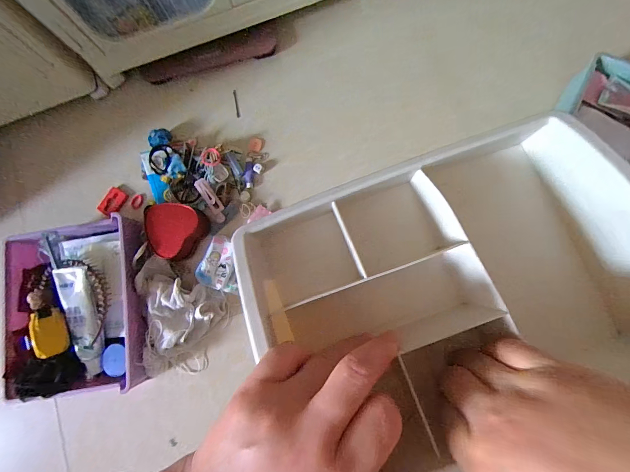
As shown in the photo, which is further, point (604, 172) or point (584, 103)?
point (584, 103)

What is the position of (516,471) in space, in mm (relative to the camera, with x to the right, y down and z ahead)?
(86, 100, 128)

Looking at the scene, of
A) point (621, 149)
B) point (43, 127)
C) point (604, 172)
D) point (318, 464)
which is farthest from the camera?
point (43, 127)

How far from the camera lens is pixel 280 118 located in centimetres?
55.2

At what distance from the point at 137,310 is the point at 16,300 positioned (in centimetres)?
19.8

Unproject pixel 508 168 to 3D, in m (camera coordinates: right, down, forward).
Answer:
(0.168, -0.059, 0.263)

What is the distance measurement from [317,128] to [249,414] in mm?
491

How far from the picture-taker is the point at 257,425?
15.3 centimetres

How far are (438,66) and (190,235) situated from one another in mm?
543

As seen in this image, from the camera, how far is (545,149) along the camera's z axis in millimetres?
241

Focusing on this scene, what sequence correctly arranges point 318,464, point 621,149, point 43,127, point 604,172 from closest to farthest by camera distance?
point 318,464 → point 604,172 → point 621,149 → point 43,127

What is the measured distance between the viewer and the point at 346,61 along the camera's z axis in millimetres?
564

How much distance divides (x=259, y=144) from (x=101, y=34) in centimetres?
29.0

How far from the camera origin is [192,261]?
1.614 feet

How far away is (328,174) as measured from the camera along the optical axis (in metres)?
0.53

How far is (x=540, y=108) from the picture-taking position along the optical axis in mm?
505

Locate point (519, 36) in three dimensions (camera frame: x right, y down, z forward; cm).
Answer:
(37.3, -36.4, 55.1)

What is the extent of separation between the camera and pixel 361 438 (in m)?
0.14

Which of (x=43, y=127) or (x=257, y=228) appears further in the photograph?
(x=43, y=127)

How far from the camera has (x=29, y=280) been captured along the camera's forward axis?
1.604 ft

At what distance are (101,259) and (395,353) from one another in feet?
1.60

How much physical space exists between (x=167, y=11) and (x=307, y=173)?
0.33 m

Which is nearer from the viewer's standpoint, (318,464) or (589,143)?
(318,464)
